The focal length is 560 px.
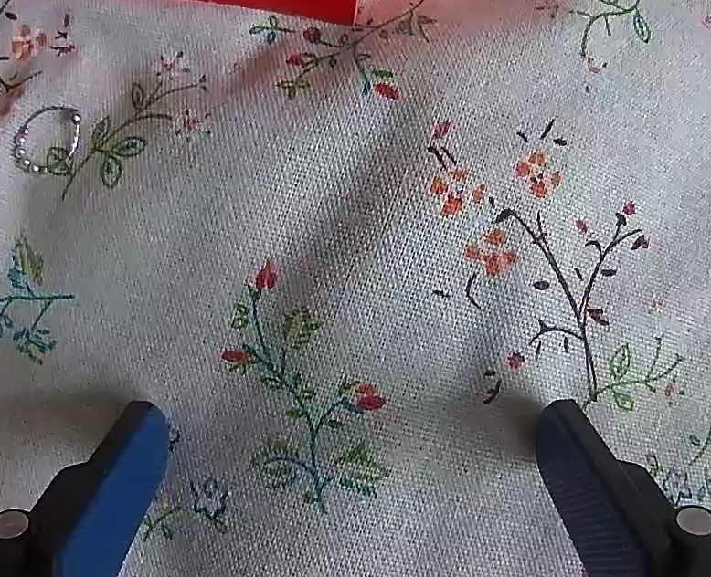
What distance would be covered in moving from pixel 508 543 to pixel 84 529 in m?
0.09

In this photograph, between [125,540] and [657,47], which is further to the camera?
[657,47]

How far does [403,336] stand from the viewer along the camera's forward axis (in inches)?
4.62

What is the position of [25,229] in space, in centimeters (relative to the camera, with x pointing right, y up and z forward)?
(-8.0, 1.3, 11.9)

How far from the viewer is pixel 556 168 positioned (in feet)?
0.39

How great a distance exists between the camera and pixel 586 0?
0.411ft

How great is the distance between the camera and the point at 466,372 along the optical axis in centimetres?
11.7

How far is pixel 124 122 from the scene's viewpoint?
122mm

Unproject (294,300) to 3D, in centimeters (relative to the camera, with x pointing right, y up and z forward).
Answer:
(-1.3, -0.3, 11.8)

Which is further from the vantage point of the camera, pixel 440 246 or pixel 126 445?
pixel 440 246

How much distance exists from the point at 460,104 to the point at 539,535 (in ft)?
0.32

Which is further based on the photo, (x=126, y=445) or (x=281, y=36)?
(x=281, y=36)

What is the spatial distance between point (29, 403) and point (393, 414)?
0.274 ft

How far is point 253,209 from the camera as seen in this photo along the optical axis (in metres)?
0.12

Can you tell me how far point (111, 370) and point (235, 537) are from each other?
0.04 metres

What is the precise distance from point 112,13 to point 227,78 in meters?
0.04

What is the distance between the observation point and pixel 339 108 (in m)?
0.12

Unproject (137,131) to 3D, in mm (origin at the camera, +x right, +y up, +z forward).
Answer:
(-51, 37, 122)

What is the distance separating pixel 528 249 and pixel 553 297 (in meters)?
0.01

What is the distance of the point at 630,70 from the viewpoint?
0.405 feet

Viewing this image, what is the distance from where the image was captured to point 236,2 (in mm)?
124
